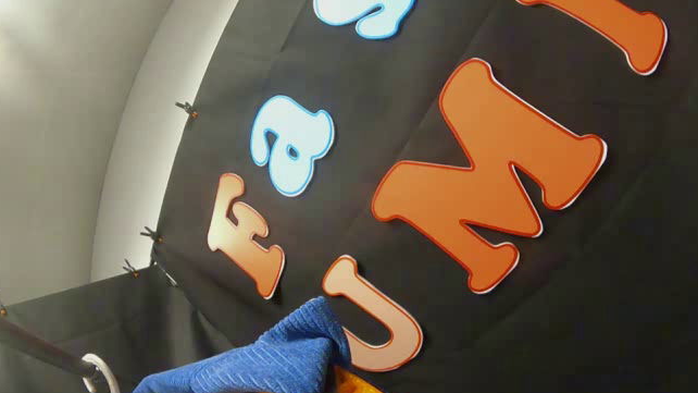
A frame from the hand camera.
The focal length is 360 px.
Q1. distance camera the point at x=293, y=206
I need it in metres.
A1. Depth: 0.820 m.

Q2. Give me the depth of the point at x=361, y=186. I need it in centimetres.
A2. 72.1 cm or so.

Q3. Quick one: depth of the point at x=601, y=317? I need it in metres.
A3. Approximately 0.520 m.

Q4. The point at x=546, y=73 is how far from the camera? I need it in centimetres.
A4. Roughly 50.7 cm from the viewpoint.

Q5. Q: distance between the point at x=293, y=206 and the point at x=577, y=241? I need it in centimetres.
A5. They're about 62.2 cm apart.

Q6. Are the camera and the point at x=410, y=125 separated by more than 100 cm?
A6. nope

